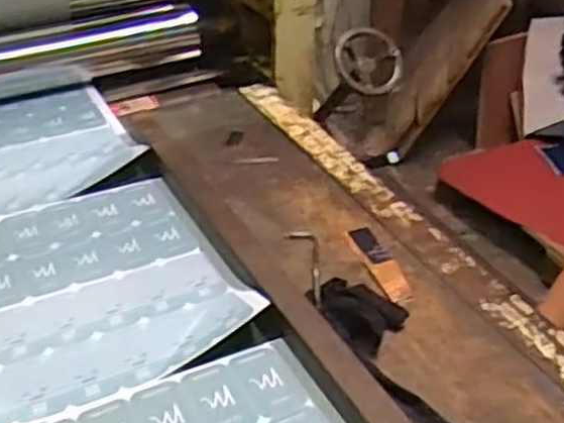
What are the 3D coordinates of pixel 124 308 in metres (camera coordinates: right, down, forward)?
(-0.185, 0.114, 0.908)

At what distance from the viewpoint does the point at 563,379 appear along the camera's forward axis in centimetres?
81.7

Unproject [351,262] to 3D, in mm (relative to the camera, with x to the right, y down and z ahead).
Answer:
(88, 65, 984)

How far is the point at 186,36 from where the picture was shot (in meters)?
1.473

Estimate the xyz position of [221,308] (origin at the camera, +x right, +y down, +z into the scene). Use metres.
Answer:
(-0.068, 0.109, 0.872)

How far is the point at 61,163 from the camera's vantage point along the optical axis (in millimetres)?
1197

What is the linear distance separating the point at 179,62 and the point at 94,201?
0.473m

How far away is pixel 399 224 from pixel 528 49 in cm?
193.4

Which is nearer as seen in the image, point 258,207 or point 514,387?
point 514,387

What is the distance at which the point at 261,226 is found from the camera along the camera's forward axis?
3.384 feet

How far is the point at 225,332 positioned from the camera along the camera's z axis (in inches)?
33.32

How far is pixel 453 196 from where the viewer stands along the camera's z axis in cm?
255.1

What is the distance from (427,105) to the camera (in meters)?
2.733

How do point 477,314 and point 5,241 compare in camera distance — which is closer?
point 477,314

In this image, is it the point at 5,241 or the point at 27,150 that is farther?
the point at 27,150

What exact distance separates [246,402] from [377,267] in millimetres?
274

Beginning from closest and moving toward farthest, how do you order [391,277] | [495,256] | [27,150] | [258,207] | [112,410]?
[112,410] → [391,277] → [258,207] → [27,150] → [495,256]

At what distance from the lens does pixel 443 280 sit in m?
0.957

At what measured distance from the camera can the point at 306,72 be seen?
1434 mm

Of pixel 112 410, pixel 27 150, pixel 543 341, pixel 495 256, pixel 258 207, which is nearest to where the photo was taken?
pixel 112 410

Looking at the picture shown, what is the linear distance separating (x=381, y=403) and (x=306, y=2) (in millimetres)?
830

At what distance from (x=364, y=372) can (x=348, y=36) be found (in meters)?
0.760

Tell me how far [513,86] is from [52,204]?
2084mm
